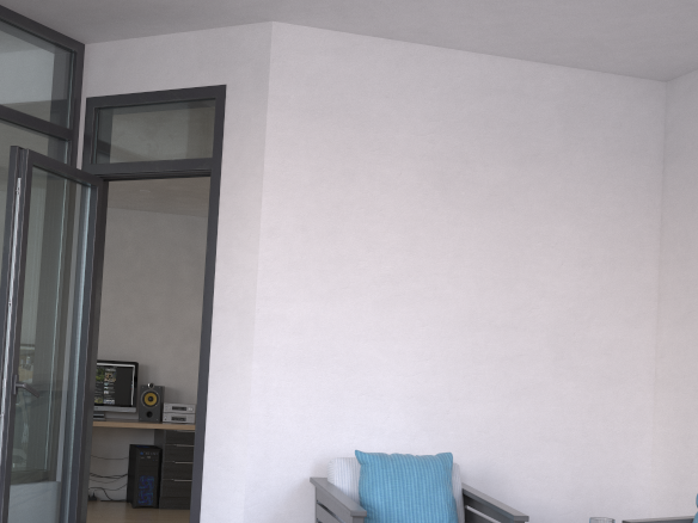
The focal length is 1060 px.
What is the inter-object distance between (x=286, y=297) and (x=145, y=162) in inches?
42.9

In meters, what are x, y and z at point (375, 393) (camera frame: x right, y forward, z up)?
(0.14, 5.36, -0.67)

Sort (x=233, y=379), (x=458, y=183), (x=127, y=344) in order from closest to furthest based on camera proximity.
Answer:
(x=233, y=379)
(x=458, y=183)
(x=127, y=344)

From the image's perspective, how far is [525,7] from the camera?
5017mm

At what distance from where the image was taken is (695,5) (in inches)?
193

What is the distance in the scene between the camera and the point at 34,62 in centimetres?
552

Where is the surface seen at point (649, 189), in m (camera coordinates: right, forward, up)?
(1.66, 6.00, 0.40)

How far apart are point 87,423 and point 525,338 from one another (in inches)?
94.8

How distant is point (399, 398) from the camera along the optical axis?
5398 mm

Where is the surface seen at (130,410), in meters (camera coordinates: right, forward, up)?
(-1.98, 9.49, -1.35)

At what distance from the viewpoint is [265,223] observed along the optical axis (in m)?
5.24

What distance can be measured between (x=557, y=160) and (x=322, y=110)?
4.42 ft

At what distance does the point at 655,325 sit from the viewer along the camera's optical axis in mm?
5945

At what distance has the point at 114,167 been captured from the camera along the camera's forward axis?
5.66 m

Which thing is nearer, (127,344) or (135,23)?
(135,23)

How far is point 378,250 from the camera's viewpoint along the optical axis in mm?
5428

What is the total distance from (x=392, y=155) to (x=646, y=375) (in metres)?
1.88

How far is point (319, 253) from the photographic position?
5322 millimetres

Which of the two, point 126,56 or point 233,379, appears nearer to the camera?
point 233,379

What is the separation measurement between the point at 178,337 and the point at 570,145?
5.09 meters

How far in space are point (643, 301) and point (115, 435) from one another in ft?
17.9

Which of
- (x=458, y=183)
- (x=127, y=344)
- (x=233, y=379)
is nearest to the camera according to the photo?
(x=233, y=379)

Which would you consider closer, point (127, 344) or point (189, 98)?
point (189, 98)
